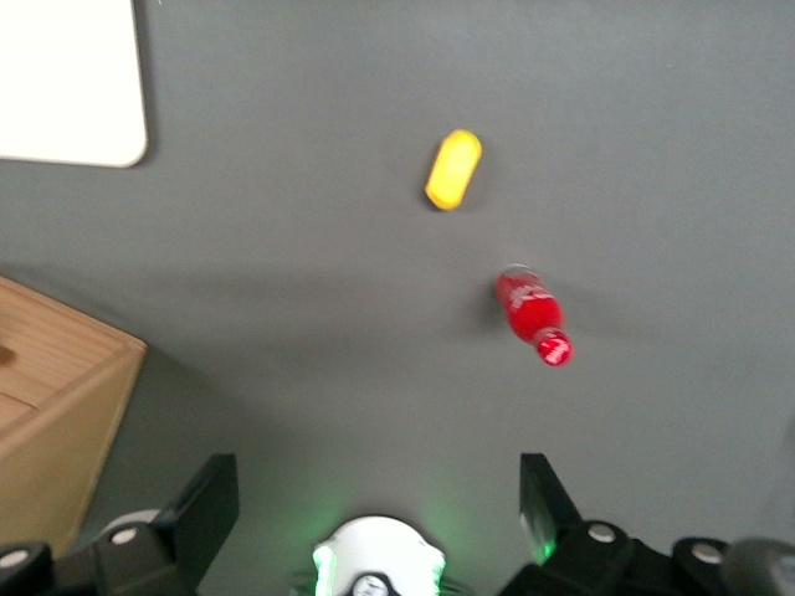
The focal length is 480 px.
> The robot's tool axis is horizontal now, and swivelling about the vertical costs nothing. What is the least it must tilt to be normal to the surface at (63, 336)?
About 0 deg
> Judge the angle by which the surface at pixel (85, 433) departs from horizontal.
About 89 deg
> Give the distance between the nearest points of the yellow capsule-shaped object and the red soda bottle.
About 98 millimeters
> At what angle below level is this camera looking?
About 71 deg
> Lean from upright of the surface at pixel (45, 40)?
About 89 deg
